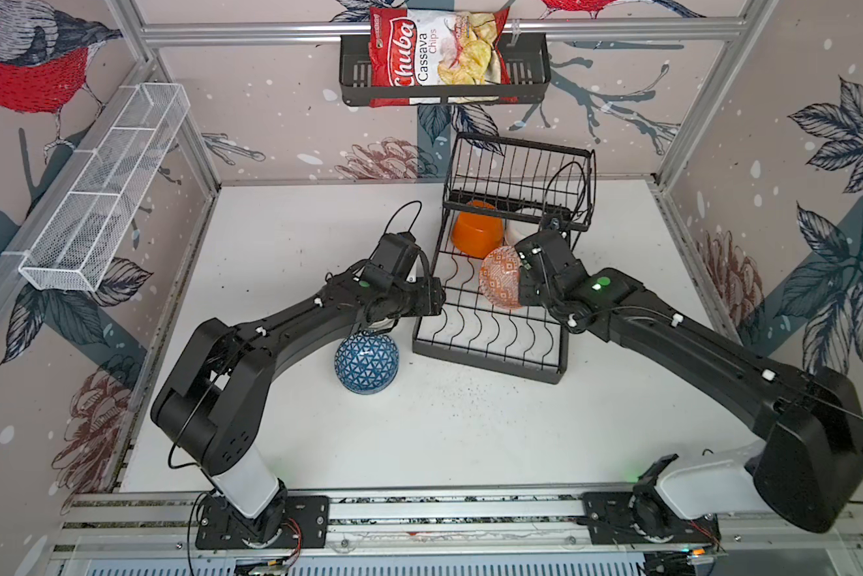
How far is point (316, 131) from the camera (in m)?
1.174
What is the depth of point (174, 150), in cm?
111.5
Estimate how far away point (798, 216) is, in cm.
82.8
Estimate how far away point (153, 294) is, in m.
1.018
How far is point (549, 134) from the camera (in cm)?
117.9
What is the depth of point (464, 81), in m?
0.903
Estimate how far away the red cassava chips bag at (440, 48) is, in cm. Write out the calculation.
Physical size ≈ 14.3 cm
Opposite edges: (440, 7), (440, 88)
Size in pixels = 88 - 7 = 81 px
Focal length ≈ 470 px
Distance = focal length * physical size / size in pixels = 470 * 14.3 / 81 = 83.0 cm
